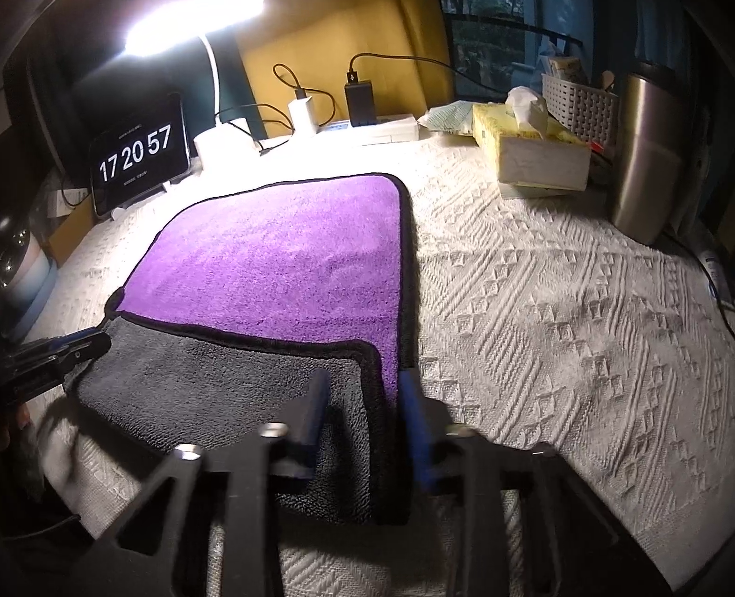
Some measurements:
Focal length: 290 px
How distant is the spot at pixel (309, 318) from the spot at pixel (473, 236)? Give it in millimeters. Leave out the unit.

141

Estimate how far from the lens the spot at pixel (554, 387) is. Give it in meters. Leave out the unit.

0.126

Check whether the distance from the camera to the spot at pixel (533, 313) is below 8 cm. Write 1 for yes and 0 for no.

0

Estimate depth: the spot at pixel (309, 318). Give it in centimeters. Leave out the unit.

17.6

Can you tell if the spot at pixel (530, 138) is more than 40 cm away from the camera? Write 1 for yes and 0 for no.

0

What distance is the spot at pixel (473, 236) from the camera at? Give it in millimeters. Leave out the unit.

215

